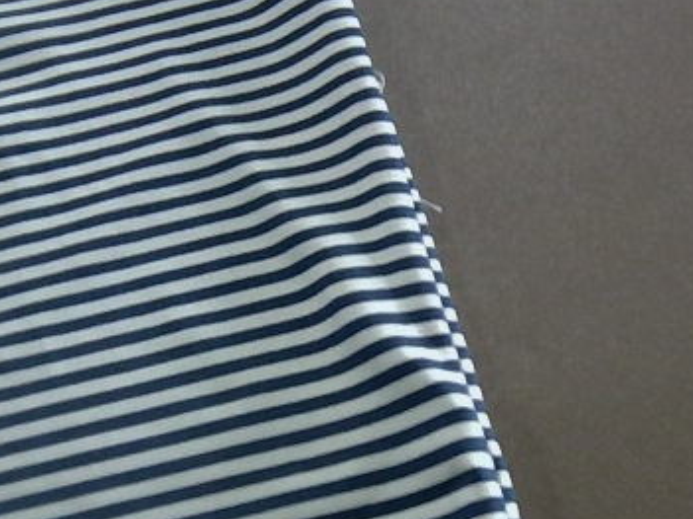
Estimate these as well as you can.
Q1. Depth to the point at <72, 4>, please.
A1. 0.258 metres

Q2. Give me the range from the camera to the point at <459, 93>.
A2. 0.227 metres

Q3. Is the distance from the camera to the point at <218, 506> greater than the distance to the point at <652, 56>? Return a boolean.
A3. false

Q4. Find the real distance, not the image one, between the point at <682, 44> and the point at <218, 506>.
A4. 0.153 metres

